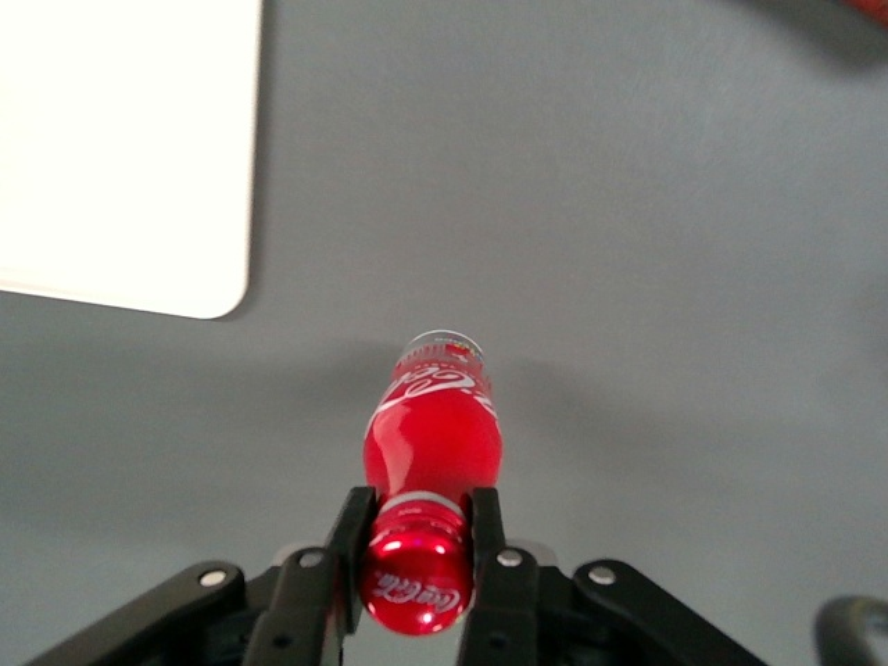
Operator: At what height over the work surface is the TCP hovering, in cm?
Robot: 27.0 centimetres
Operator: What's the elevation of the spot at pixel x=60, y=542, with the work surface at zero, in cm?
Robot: 0.0 centimetres
